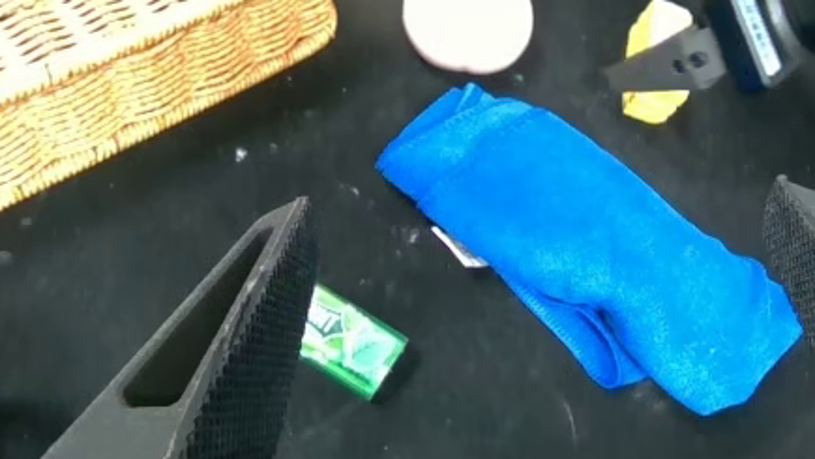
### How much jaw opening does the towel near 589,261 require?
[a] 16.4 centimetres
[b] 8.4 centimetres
[b]

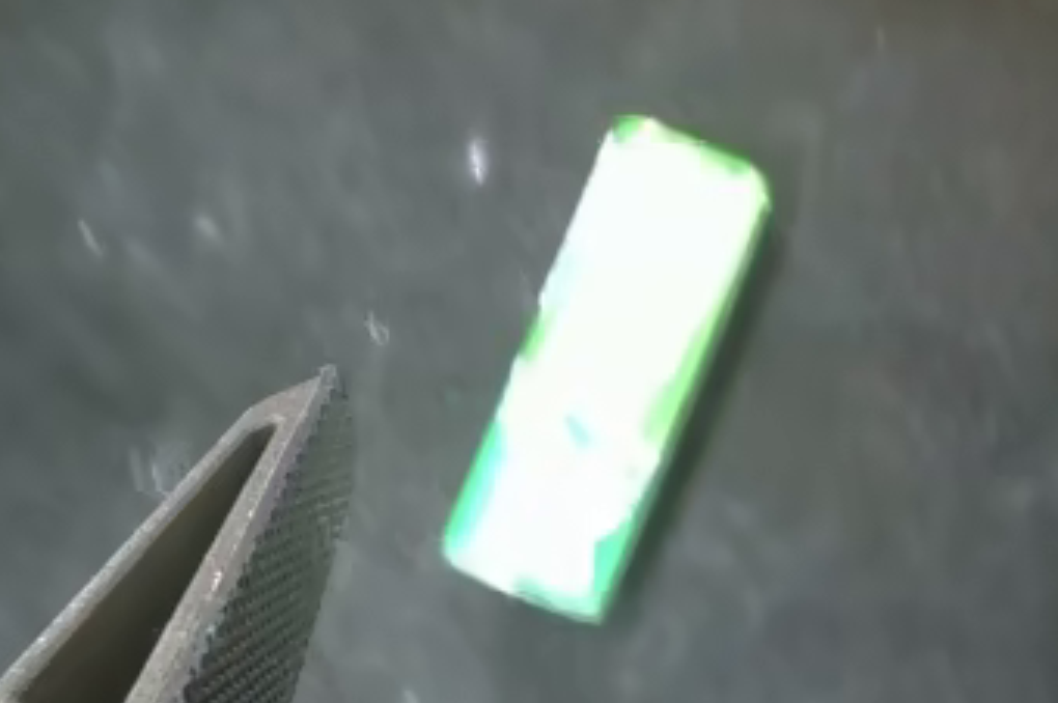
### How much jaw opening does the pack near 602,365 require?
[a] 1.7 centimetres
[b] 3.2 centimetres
[b]

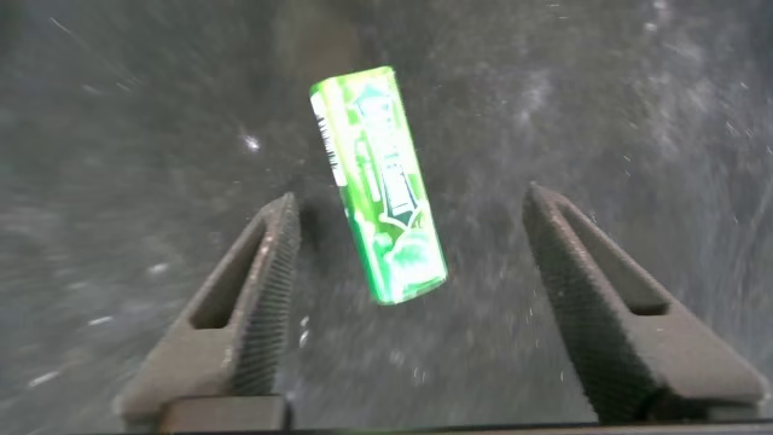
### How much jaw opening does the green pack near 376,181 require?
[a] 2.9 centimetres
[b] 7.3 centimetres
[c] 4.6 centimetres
[a]

